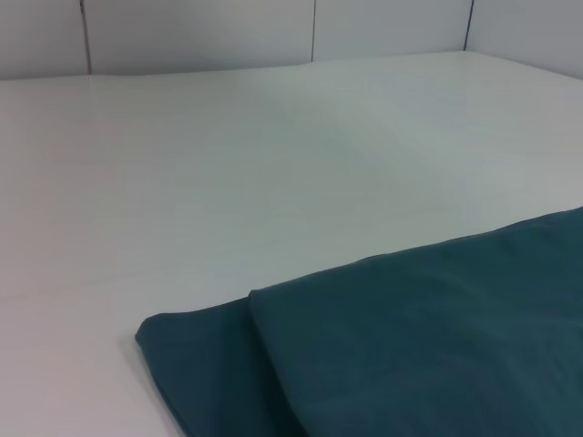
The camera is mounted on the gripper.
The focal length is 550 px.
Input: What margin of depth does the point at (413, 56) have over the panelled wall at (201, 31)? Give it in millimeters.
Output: 201
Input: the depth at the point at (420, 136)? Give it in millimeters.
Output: 693
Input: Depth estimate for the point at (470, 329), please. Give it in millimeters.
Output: 343
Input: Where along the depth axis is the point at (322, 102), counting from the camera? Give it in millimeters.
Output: 818
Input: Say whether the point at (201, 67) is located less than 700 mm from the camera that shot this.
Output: no
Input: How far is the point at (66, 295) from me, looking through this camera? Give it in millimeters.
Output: 364
